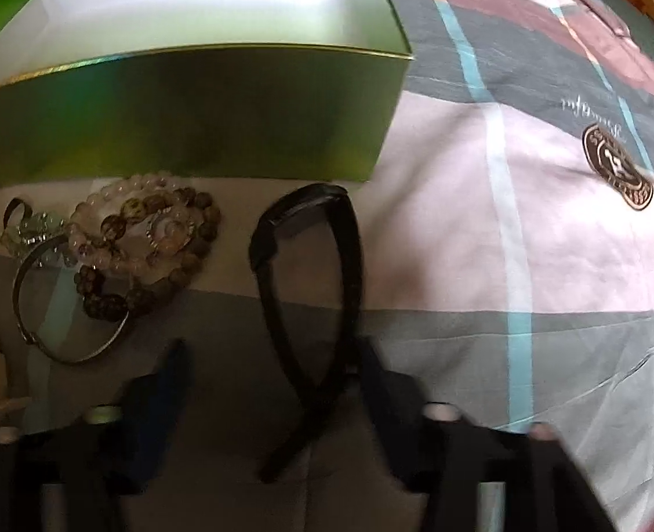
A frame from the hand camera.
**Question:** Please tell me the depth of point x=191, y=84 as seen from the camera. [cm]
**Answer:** It's 10.3 centimetres away.

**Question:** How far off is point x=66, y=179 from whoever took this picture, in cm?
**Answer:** About 14.5 centimetres.

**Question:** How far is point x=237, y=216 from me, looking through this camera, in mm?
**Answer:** Somewhere near 151 millimetres.

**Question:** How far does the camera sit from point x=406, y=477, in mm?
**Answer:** The depth is 68 millimetres.

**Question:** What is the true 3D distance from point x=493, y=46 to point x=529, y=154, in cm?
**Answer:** The distance is about 12.3 centimetres.

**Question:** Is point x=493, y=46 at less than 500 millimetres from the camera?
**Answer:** yes

